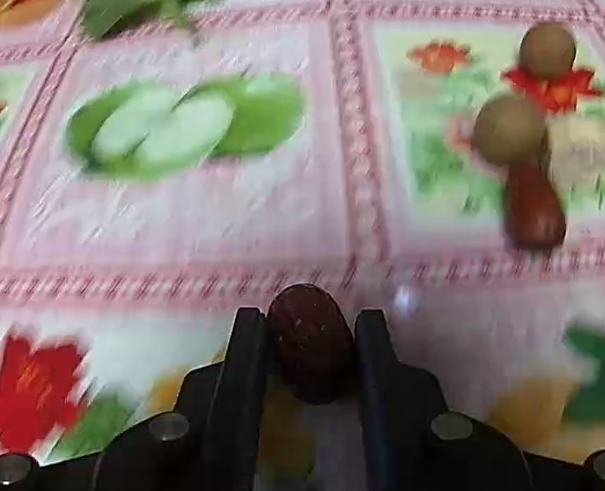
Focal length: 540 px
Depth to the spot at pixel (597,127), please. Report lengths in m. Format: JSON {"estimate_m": 0.138}
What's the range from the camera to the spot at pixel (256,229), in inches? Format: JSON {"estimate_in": 6.0}
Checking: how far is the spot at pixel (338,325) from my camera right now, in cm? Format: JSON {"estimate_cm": 11.6}
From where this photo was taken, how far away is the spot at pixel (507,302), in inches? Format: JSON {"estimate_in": 5.3}
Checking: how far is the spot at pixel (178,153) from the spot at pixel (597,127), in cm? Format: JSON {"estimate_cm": 13.2}
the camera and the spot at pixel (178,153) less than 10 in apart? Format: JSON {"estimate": true}
